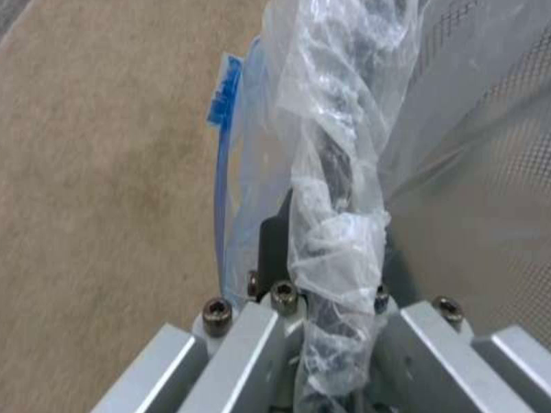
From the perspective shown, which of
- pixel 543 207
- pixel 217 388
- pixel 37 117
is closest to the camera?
pixel 217 388

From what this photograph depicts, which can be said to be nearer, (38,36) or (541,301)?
(541,301)

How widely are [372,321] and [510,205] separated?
18.2 cm

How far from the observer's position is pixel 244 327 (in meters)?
0.083

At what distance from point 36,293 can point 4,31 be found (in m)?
0.341

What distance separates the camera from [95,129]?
48.6 centimetres

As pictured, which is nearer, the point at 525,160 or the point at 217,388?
the point at 217,388

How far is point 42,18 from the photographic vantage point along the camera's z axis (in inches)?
21.34

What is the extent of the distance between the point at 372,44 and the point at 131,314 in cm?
39.0

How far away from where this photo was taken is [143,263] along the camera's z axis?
43.1cm

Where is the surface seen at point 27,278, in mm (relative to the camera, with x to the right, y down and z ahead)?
(-302, 66, 403)

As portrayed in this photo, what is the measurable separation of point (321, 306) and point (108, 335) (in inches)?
14.86

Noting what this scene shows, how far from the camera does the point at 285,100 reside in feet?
0.379

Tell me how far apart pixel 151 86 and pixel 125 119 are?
0.059 meters

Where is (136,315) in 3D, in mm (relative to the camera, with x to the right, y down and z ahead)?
(-171, 100, 408)

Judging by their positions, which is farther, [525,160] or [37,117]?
[37,117]

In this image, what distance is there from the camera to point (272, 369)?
0.284 feet

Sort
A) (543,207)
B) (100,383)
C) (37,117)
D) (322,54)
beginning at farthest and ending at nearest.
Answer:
(37,117) > (100,383) > (543,207) > (322,54)

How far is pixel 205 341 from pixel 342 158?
57mm

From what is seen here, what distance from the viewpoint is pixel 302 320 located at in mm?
96

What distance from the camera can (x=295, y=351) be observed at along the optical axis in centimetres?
9.6

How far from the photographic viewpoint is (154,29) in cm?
56.7

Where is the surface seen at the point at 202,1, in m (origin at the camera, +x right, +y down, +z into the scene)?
(-0.131, -0.276, 0.605)
